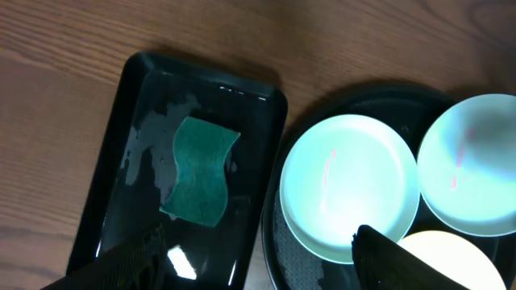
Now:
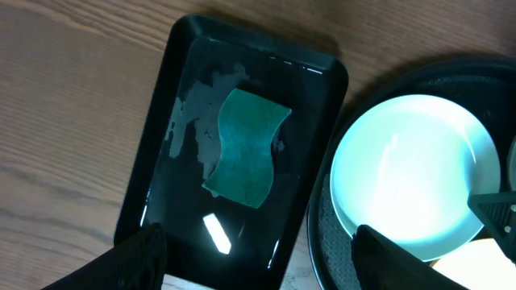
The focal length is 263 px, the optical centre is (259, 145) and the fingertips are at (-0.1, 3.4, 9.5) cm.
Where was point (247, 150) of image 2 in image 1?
[201, 173]
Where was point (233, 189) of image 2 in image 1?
[190, 211]
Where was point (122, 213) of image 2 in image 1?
[76, 245]
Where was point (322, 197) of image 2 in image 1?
[275, 212]
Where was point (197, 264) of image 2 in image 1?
out of view
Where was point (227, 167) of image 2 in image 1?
[183, 190]
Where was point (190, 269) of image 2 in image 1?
out of view
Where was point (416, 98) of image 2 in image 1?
[347, 118]
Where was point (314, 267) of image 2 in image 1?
[272, 280]
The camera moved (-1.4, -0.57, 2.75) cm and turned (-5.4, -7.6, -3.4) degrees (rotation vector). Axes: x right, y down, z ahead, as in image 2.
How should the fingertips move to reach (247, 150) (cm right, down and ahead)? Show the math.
Same point in image 1: (201, 173)
Lens distortion: small
Corrected for the turn = (201, 173) rotated by (5.4, 7.6, 3.4) degrees = (236, 145)
Disparity in x = 236 − 247 = -11 px
Pixels from centre = 236 − 259 = -23 px
Depth = (focal length × move right − pixels from centre × move ahead) ÷ disparity = (263 × (-1.4) − (-23) × 2.75) ÷ (-11) = (-368.2 − (-63.25)) ÷ (-11) = -304.95 ÷ (-11) = 27.7 cm
Right of the camera = (x − centre x) × depth ÷ focal length = (247 − 259) × 27.7 ÷ 263 = -1.3 cm
Down from the camera = (y − centre y) × depth ÷ focal length = (150 − 145) × 27.7 ÷ 263 = 0.5 cm
Offset = (right, down, depth) − fingertips = (-1.3, 0.5, 27.7) − (-0.1, 3.4, 9.5) = (-1.2, -2.9, 18.2) cm
Would the fingertips close on that exact spot? no
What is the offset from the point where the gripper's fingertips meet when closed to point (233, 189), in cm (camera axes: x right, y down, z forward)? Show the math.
Same point in image 1: (190, 211)
Lens distortion: small
Corrected for the turn = (190, 211) rotated by (5.4, 7.6, 3.4) degrees = (224, 181)
Disparity in x = 224 − 233 = -9 px, too small to triangulate
Depth ≈ 27.9 cm
Right of the camera = (x − centre x) × depth ÷ focal length = (233 − 259) × 27.9 ÷ 263 = -2.8 cm
Down from the camera = (y − centre y) × depth ÷ focal length = (189 − 145) × 27.9 ÷ 263 = 4.7 cm
Offset = (right, down, depth) − fingertips = (-2.8, 4.7, 27.9) − (-0.1, 3.4, 9.5) = (-2.7, 1.3, 18.4) cm
Would the fingertips close on that exact spot? no
